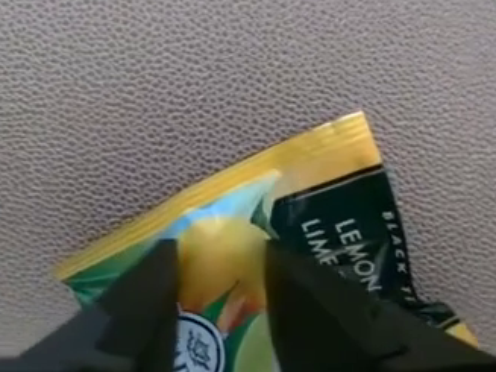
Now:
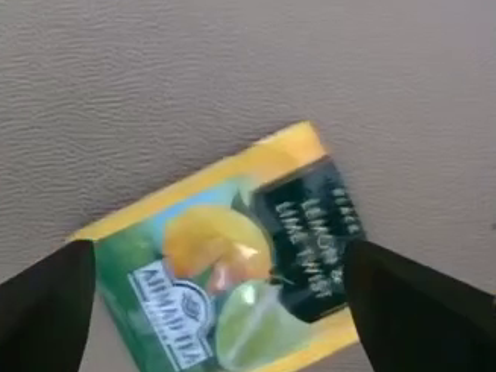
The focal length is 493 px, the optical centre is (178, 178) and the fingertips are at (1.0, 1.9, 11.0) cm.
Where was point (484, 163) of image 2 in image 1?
out of view
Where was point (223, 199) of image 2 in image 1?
[243, 211]
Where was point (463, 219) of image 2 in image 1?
out of view
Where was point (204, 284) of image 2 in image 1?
[215, 319]
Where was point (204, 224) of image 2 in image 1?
[219, 243]
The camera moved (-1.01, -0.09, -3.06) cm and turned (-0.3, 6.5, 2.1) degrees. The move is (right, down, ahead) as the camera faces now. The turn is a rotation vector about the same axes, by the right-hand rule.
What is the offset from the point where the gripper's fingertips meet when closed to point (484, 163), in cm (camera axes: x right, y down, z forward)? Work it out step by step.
In image 1: out of view, so can't triangulate
Estimated depth ~ 14.5 cm
Right of the camera = (x - centre x) * depth / focal length = (484 - 178) * 14.5 / 493 = 9.0 cm
Down from the camera = (y - centre y) * depth / focal length = (163 - 178) * 14.5 / 493 = -0.4 cm
From the fingertips = (right, down, depth) - fingertips = (9.0, -0.4, 14.5) - (1.0, 1.9, 11.0) = (8.0, -2.3, 3.5) cm
If I closed now, would that point be between the fingertips? no
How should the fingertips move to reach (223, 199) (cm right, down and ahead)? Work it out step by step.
In image 1: (243, 211)
Lens distortion: small
Without the rotation = (243, 211) rotated by (0.3, -6.5, -2.1) degrees = (188, 207)
Disparity in x = 188 - 223 = -35 px
Pixels from centre = 188 - 178 = 10 px
Depth = (focal length * move right - pixels from centre * move ahead) / disparity = (493 * (-1.01) - 10 * (-3.06)) / (-35) = (-497.93 - (-30.6)) / (-35) = -467.33 / (-35) = 13.4 cm
Right of the camera = (x - centre x) * depth / focal length = (223 - 178) * 13.4 / 493 = 1.2 cm
Down from the camera = (y - centre y) * depth / focal length = (199 - 178) * 13.4 / 493 = 0.6 cm
From the fingertips = (right, down, depth) - fingertips = (1.2, 0.6, 13.4) - (1.0, 1.9, 11.0) = (0.2, -1.3, 2.4) cm
If I closed now, would that point be between the fingertips? no
